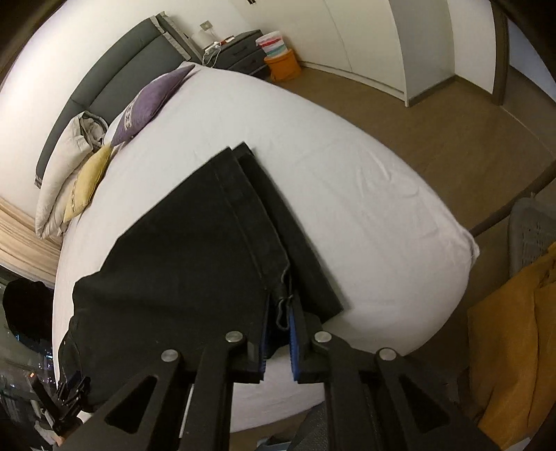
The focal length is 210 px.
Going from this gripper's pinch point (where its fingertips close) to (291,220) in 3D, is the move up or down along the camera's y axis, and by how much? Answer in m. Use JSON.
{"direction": "up", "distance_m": 0.051}

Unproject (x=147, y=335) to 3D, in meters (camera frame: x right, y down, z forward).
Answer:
(-0.115, 0.085, 0.150)

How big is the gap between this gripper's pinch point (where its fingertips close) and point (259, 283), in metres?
0.019

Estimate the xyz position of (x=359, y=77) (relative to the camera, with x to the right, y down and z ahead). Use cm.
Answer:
(46.6, -92.5, 88.6)

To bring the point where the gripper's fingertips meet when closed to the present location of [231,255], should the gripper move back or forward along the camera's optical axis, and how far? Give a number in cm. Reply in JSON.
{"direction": "forward", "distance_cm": 2.8}

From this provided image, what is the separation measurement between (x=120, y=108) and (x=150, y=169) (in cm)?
145.7

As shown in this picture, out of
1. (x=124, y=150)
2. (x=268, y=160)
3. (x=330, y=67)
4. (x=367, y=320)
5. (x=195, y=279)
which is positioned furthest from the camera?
(x=330, y=67)

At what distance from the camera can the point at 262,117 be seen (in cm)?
25.9

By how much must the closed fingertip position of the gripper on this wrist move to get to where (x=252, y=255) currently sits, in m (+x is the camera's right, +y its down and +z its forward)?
(-0.019, -0.025, 0.022)

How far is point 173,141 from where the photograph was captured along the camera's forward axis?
375 millimetres

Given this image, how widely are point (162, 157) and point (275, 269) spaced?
14.85 inches

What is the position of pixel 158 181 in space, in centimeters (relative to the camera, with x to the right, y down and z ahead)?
(-20.8, -10.4, 32.3)

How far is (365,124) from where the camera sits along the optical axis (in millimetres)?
798

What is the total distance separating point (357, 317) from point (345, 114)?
3.372 ft

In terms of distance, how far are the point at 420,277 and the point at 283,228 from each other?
0.104 m

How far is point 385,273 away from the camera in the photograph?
13.0 centimetres

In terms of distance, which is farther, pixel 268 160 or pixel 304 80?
pixel 304 80

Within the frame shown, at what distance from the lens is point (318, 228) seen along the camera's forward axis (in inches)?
6.37

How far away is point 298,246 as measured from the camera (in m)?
0.143

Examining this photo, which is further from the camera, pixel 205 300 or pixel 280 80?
pixel 280 80

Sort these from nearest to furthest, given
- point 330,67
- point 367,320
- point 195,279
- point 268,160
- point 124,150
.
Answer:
point 367,320 → point 195,279 → point 268,160 → point 124,150 → point 330,67

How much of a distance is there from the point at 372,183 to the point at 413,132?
84.0cm

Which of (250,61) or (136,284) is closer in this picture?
(136,284)

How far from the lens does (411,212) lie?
0.137 m

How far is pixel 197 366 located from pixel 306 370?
0.038 metres

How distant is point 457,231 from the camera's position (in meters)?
0.118

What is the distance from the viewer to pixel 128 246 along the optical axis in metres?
0.200
